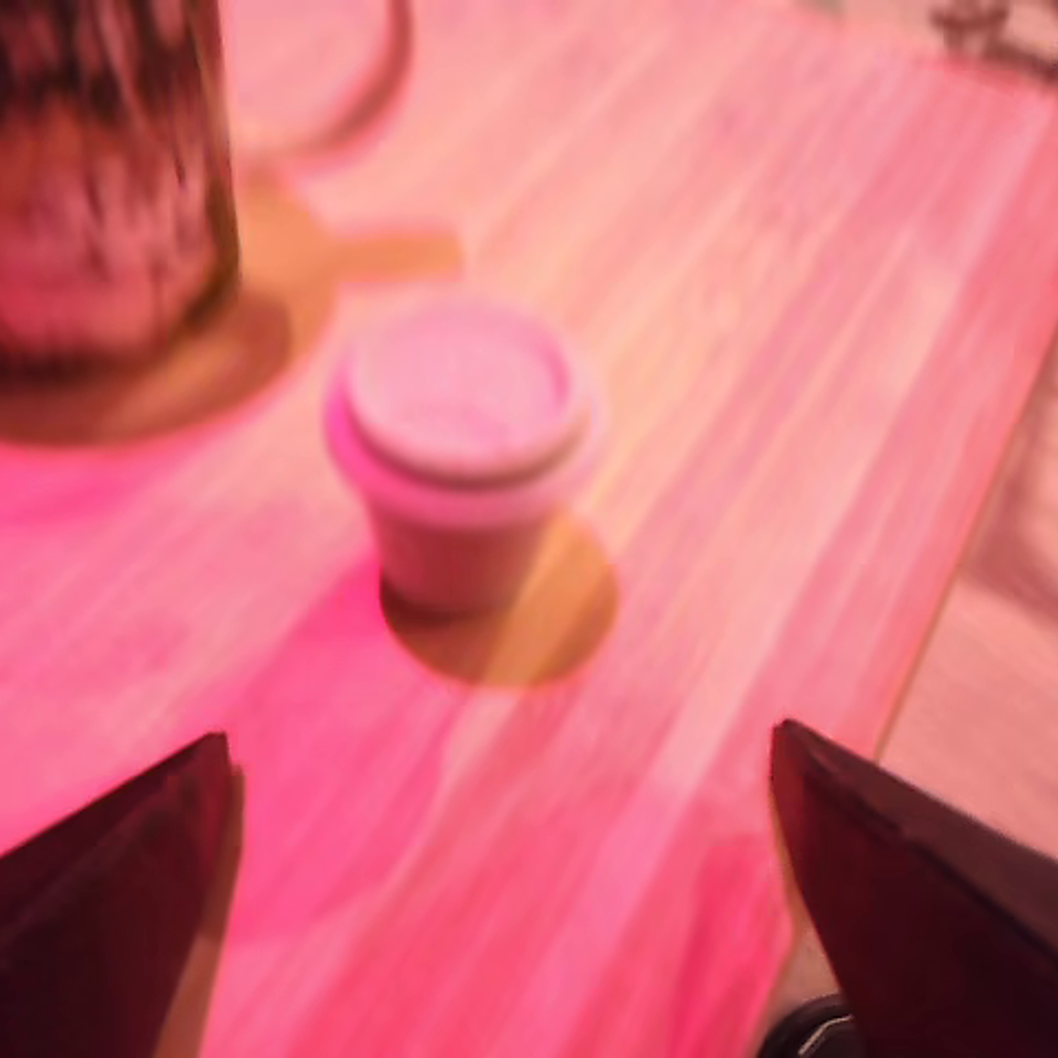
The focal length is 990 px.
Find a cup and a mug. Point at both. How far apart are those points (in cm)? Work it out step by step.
Cup: pixel (466, 424), depth ≈ 12.1 cm
Mug: pixel (5, 166), depth ≈ 13.7 cm
Gap across the image ≈ 7.3 cm
Depth gap = 13.7 - 12.1 = 1.6 cm
Total distance = sqrt(gap across the image^2 + depth gap^2) = sqrt(7.3^2 + 1.6^2) = 7.5 cm
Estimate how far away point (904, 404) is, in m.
0.18
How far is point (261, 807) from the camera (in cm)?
13.4
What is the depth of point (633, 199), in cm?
21.0
